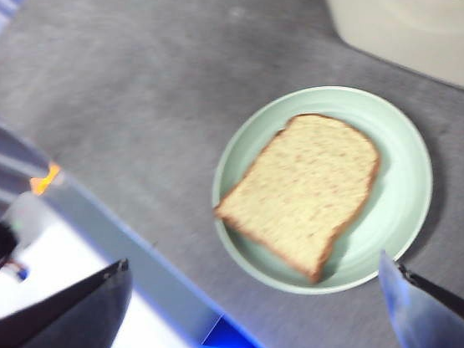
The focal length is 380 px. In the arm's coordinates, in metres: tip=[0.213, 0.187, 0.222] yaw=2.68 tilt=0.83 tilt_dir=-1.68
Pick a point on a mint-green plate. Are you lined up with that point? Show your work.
Mint-green plate: pixel (390, 222)
Spot straight below the gripper: (344, 319)
Offset right in the image ≈ 0.046 m
Offset up in the image ≈ 0.078 m
Image right, in the arm's axes = (cos(yaw), sin(yaw)) = (cos(2.68), sin(2.68)) = (-0.895, 0.445)
Image up, in the arm's axes = (-sin(yaw), cos(yaw)) = (-0.445, -0.895)
Move = offset right · image right + offset up · image up = 0.046 · (-0.895, 0.445) + 0.078 · (-0.445, -0.895) = (-0.076, -0.049) m
Goal = tip + move = (0.213, 0.187) + (-0.076, -0.049) = (0.137, 0.138) m
Distance to move = √((-0.076)² + (-0.049)²) = 0.090 m
Lined up (within 0.02 m)? 0.090 ≥ 0.02, so no
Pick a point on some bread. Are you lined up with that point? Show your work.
Bread: pixel (306, 185)
Spot straight below the gripper: (344, 319)
Offset right in the image ≈ -0.021 m
Offset up in the image ≈ 0.114 m
Image right, in the arm's axes = (cos(yaw), sin(yaw)) = (cos(2.68), sin(2.68)) = (-0.895, 0.445)
Image up, in the arm's axes = (-sin(yaw), cos(yaw)) = (-0.445, -0.895)
Move = offset right · image right + offset up · image up = -0.021 · (-0.895, 0.445) + 0.114 · (-0.445, -0.895) = (-0.032, -0.111) m
Goal = tip + move = (0.213, 0.187) + (-0.032, -0.111) = (0.181, 0.076) m
Distance to move = √((-0.032)² + (-0.111)²) = 0.116 m
Lined up (within 0.02 m)? 0.116 ≥ 0.02, so no
